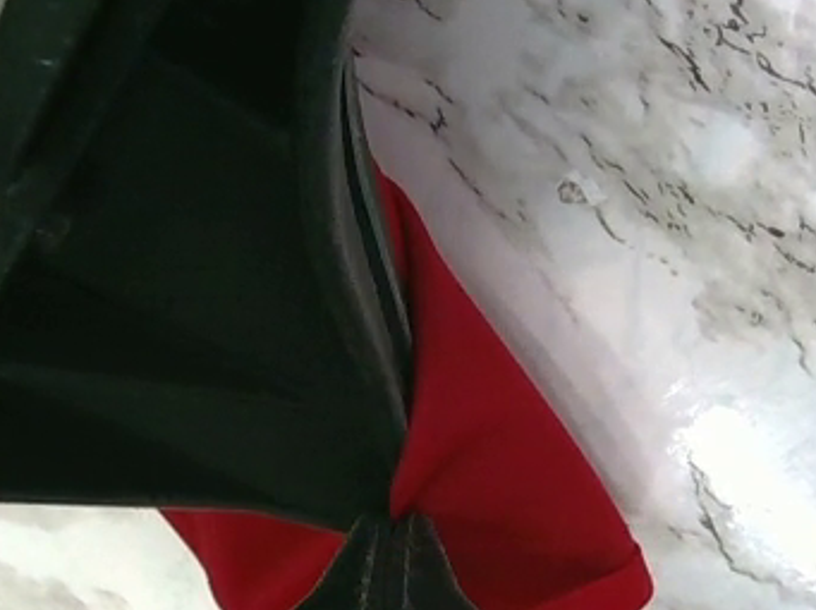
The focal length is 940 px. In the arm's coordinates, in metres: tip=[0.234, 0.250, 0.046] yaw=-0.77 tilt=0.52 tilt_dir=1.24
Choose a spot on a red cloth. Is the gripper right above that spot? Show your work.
Red cloth: pixel (542, 551)
Where the gripper would land: (443, 452)
Offset right in the image ≈ 0.022 m
Offset up in the image ≈ -0.002 m
Image right, in the arm's axes = (cos(yaw), sin(yaw)) = (cos(-0.77), sin(-0.77)) = (0.718, -0.696)
Image up, in the arm's axes = (-sin(yaw), cos(yaw)) = (0.696, 0.718)
Move = offset right × image right + offset up × image up = 0.022 × (0.718, -0.696) + (-0.002) × (0.696, 0.718) = (0.014, -0.017) m
Target = tip + move = (0.234, 0.250) + (0.014, -0.017) = (0.248, 0.233) m
Length of the move = √(0.014² + (-0.017)²) = 0.022 m
Lined up (within 0.02 m)? 0.022 ≥ 0.02, so no
